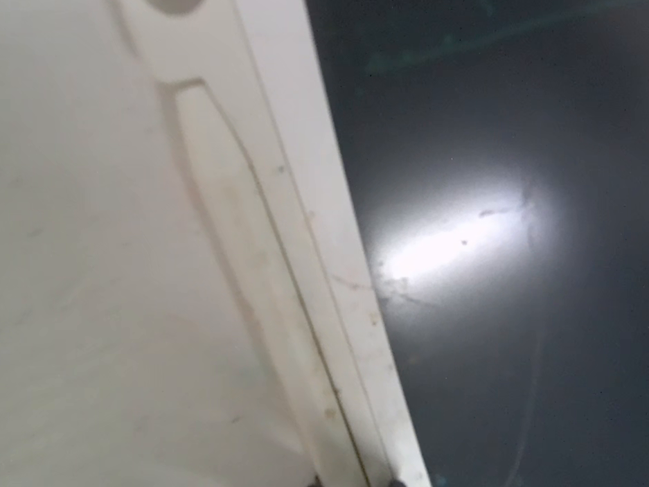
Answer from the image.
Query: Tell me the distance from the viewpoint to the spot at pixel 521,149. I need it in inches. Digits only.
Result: 2.9
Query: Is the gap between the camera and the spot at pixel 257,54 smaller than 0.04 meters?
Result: No
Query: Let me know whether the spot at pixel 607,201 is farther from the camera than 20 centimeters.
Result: No
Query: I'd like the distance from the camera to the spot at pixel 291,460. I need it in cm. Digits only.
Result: 8.6
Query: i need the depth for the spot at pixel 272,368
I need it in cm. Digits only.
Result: 7.7
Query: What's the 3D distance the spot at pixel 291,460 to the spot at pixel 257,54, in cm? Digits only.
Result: 6.5
